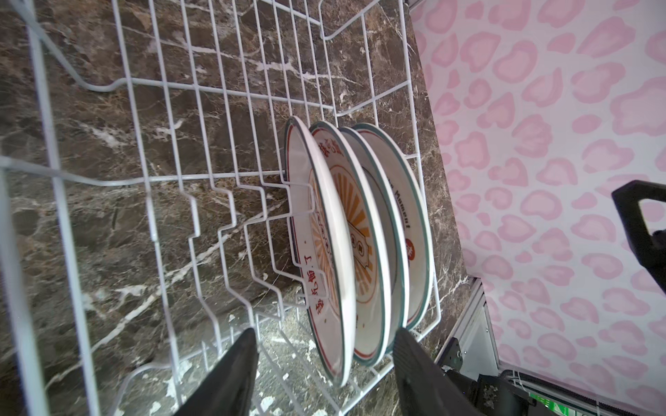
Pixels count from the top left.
**Question:** Please tell me the depth of the spot at (230, 91) as seen from the camera. Use cm.
**Answer:** Approximately 24.6 centimeters

**Question:** Report the depth value at the spot at (263, 362). Use cm.
**Answer:** Approximately 27.0 centimeters

**Question:** Tell me if the spot at (461, 212) is farther away than the spot at (566, 235). Return a boolean.
**Answer:** True

